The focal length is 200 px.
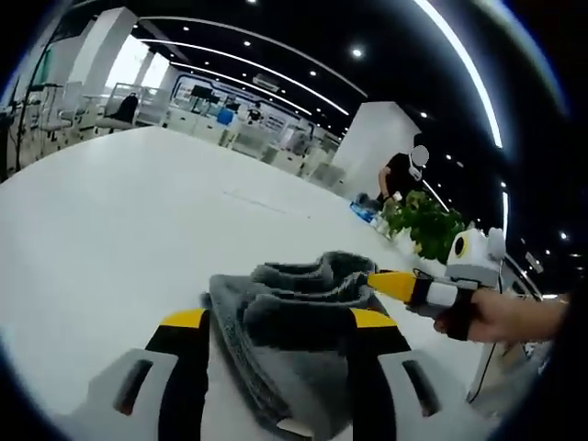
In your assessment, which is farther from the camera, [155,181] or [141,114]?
[141,114]

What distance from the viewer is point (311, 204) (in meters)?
0.673

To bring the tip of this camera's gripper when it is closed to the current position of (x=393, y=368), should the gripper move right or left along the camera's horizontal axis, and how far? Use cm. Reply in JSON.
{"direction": "right", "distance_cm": 4.2}

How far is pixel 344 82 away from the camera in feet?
11.191

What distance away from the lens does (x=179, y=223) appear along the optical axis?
0.246 m

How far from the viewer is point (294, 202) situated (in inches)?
23.68

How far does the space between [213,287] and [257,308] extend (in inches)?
2.17

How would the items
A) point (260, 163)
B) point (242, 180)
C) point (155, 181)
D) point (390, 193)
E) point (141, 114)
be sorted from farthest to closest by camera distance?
point (141, 114)
point (390, 193)
point (260, 163)
point (242, 180)
point (155, 181)

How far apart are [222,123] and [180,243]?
3.386m

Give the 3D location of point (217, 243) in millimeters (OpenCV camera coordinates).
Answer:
(-95, 28, 253)

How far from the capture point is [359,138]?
3423 mm

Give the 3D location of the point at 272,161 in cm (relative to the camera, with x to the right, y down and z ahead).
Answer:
(-21.0, -90.0, 272.6)

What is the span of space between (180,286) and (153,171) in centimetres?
30.5

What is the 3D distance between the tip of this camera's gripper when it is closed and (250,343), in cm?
5.3

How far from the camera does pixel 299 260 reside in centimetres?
31.2

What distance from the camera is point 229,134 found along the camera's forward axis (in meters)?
2.467

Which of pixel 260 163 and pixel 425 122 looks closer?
pixel 260 163

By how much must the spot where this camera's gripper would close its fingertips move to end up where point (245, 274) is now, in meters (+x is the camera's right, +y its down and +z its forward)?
(-0.047, 0.011, 0.103)

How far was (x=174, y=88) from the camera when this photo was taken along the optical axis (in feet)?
13.159

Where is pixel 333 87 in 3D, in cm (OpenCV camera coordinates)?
(114.9, -337.0, 388.8)

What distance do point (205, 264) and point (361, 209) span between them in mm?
932

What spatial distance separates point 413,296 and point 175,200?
368 millimetres

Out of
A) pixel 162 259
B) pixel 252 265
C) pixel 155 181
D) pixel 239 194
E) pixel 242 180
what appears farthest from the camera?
pixel 242 180

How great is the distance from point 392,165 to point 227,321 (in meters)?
1.861

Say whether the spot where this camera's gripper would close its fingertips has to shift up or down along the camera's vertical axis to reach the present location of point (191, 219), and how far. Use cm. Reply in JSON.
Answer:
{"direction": "up", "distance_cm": 5.7}

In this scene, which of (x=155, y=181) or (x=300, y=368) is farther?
(x=155, y=181)

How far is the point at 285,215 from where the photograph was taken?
0.465 m
